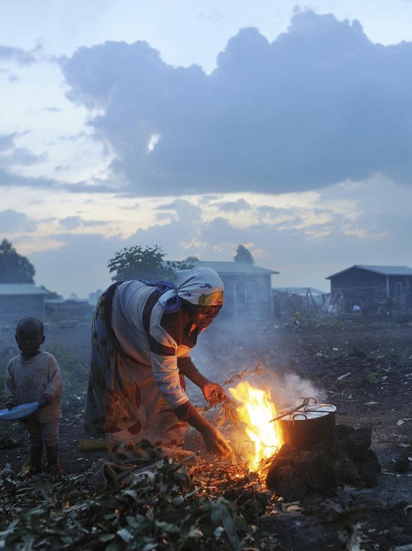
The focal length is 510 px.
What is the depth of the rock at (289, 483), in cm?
367.0
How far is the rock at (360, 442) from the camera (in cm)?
423.4
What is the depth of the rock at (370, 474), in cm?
396.7
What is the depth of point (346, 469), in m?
3.912
